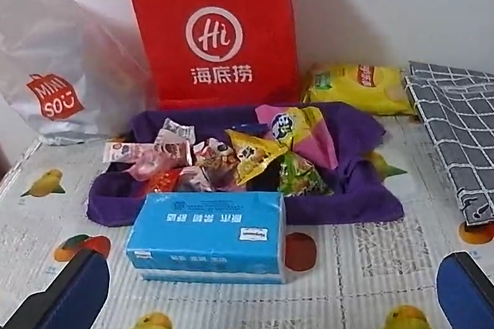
**Which side should I shove the purple cloth at <361, 148> from, right or left, so it slides out of the frame across the more distant side edge?**
right

**For a grab at the centre of this view, which way should the robot correct to get the purple cloth at <361, 148>, left or right?**
right

**One statement says the yellow chip bag at <358, 88> is right of the image centre; another says it is left. Which should be rejected, the second or the first?**
the second

